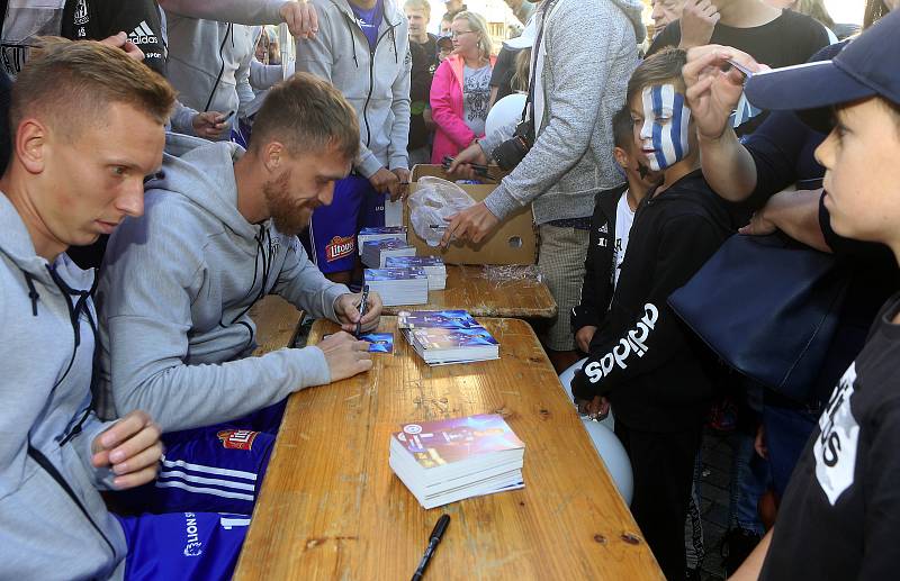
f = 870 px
How far from the blue booklet cover at (453, 338) is the white balloon at (612, 457)? Reply in plain English.
About 0.37 meters, straight-line.
Please tell me the depth of the cardboard box at (488, 248) as seen from the camera. Reply in plain English.
Around 2.33 meters.
What's the as-the-crow-flies distance from the cardboard box at (488, 248) to the plastic bag on table at (435, 207)? Reply in plain English.
Roughly 0.18 meters in a straight line.
